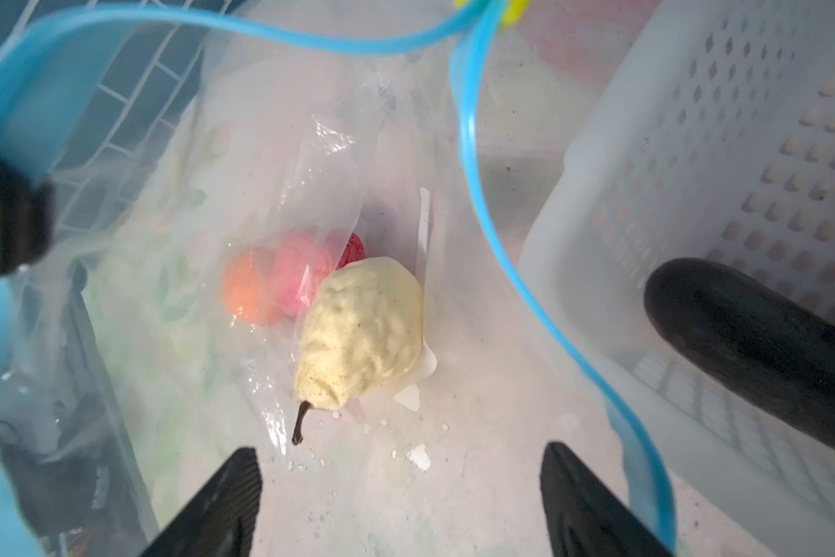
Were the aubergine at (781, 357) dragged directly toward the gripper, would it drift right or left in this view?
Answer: left
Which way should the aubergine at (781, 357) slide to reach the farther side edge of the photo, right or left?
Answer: left
